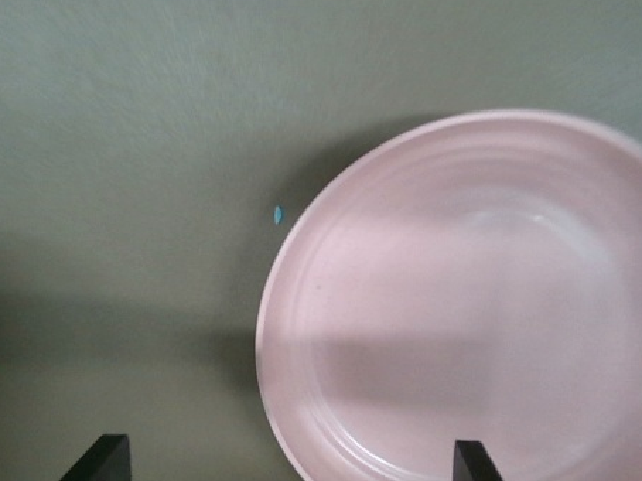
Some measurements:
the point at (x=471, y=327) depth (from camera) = 25.7 centimeters.
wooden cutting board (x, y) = Not visible.
